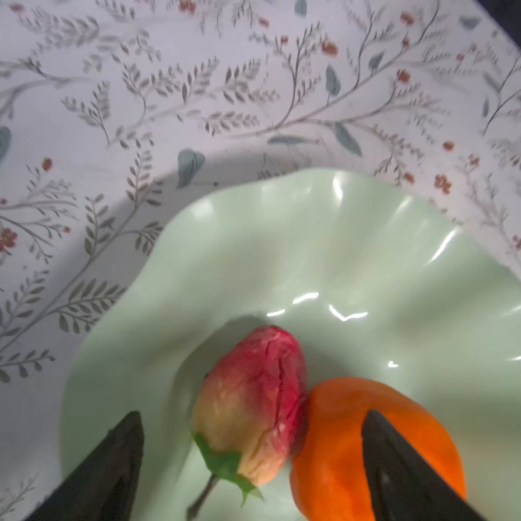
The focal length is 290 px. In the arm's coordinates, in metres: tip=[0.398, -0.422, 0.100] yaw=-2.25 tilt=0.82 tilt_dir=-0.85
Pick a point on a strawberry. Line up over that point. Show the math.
Strawberry: pixel (254, 387)
Where the gripper would land: (235, 413)
Gap right in the picture ≈ 0.009 m
Gap up in the picture ≈ 0.010 m
Picture right, in the arm's axes = (cos(yaw), sin(yaw)) = (cos(-2.25), sin(-2.25)) = (-0.628, -0.778)
Picture up, in the arm's axes = (-sin(yaw), cos(yaw)) = (0.778, -0.628)
Move = gap right · picture right + gap up · picture up = 0.009 · (-0.628, -0.778) + 0.010 · (0.778, -0.628) = (0.002, -0.013) m
New position = tip + move = (0.398, -0.422) + (0.002, -0.013) = (0.400, -0.435) m
Distance to move = √(0.002² + (-0.013)²) = 0.013 m
Lined up before the move (within 0.02 m)? 0.013 < 0.02, so yes
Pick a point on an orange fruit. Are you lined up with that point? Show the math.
Orange fruit: pixel (330, 432)
Where the gripper would land: (235, 413)
Gap right in the picture ≈ 0.039 m
Gap up in the picture ≈ -0.007 m
Picture right, in the arm's axes = (cos(yaw), sin(yaw)) = (cos(-2.25), sin(-2.25)) = (-0.628, -0.778)
Picture up, in the arm's axes = (-sin(yaw), cos(yaw)) = (0.778, -0.628)
Move = gap right · picture right + gap up · picture up = 0.039 · (-0.628, -0.778) + (-0.007) · (0.778, -0.628) = (-0.030, -0.026) m
New position = tip + move = (0.398, -0.422) + (-0.030, -0.026) = (0.368, -0.448) m
Distance to move = √((-0.030)² + (-0.026)²) = 0.040 m
Lined up (within 0.02 m)? 0.040 ≥ 0.02, so no
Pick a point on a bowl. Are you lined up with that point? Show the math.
Bowl: pixel (330, 253)
Where the gripper would land: (235, 413)
Gap right in the picture ≈ 0.058 m
Gap up in the picture ≈ 0.076 m
Picture right, in the arm's axes = (cos(yaw), sin(yaw)) = (cos(-2.25), sin(-2.25)) = (-0.628, -0.778)
Picture up, in the arm's axes = (-sin(yaw), cos(yaw)) = (0.778, -0.628)
Move = gap right · picture right + gap up · picture up = 0.058 · (-0.628, -0.778) + 0.076 · (0.778, -0.628) = (0.023, -0.093) m
New position = tip + move = (0.398, -0.422) + (0.023, -0.093) = (0.421, -0.515) m
Distance to move = √(0.023² + (-0.093)²) = 0.096 m
Lined up (within 0.02 m)? 0.096 ≥ 0.02, so no
